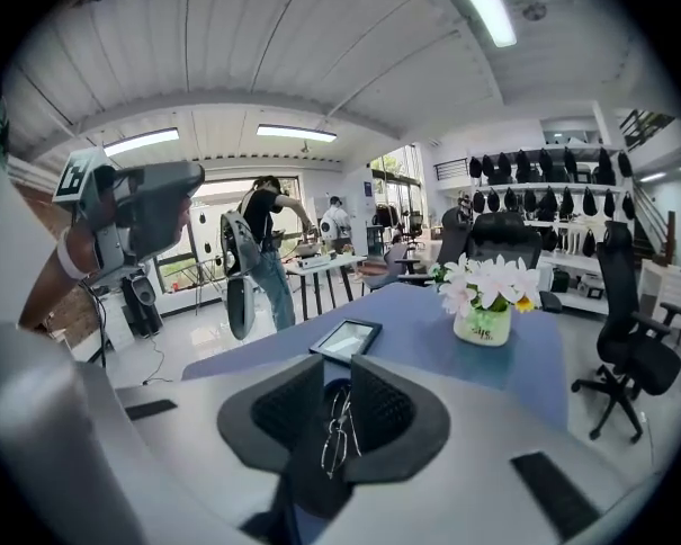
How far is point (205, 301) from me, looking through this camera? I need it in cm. 306.6 cm.
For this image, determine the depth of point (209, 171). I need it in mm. 2745 mm.
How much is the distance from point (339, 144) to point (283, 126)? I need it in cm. 179.1 cm.
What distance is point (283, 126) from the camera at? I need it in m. 1.808 m.
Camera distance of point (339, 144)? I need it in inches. 126.5 in.
